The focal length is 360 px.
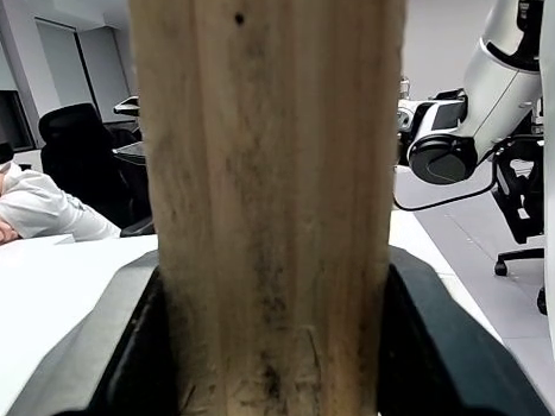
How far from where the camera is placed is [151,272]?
69mm

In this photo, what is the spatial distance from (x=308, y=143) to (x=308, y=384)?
0.048 m

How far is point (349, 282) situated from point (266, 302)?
16 millimetres

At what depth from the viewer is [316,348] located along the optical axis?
0.228ft

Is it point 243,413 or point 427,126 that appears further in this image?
point 427,126

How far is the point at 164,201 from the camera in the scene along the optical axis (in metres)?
0.064

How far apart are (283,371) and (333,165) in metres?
0.042

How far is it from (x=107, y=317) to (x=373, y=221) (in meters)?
0.049

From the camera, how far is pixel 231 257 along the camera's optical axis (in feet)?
0.214

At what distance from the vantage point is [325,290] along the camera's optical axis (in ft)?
0.219

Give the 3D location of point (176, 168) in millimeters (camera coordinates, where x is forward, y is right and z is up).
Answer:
(63, -18, 7)

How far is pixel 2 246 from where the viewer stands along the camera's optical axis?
35.65 inches

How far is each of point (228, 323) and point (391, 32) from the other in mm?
58

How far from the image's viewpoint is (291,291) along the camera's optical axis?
67 millimetres

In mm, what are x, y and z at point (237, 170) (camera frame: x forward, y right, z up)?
(62, -7, 6)

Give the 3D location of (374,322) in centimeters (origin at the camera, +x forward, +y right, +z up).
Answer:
(6.9, 1.9, -2.2)

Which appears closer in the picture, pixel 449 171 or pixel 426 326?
pixel 426 326

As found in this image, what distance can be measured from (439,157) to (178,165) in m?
0.402

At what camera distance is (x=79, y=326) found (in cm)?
5.9

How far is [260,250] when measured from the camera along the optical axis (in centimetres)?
6.5
